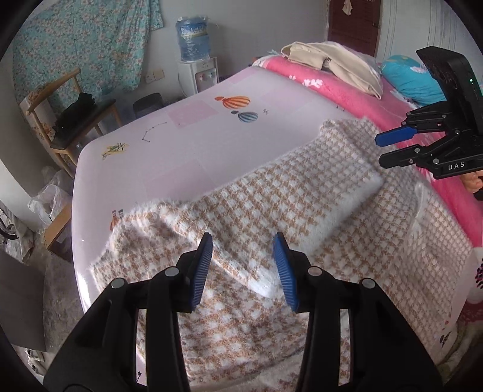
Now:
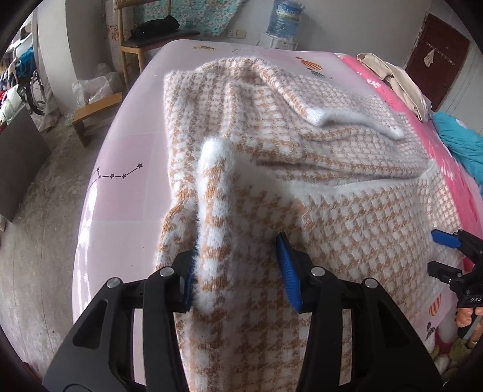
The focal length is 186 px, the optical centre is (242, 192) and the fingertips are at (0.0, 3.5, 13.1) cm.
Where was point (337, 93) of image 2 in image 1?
[281, 189]
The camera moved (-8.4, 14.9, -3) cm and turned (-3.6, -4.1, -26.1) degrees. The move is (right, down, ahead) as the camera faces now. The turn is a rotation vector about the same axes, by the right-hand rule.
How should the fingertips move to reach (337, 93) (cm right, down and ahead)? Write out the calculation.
Match in image 1: (281, 189)
Lens distortion: too large to triangulate
Depth by eye ≈ 21.3 cm
Right of the camera ≈ 13.6 cm
Down from the camera ≈ -14.2 cm
Offset = (right, down, depth) − fingertips = (13.6, -14.2, 21.3) − (0.0, 3.5, 13.1) = (13.6, -17.7, 8.2) cm
If I closed now, would that point be between the fingertips? no
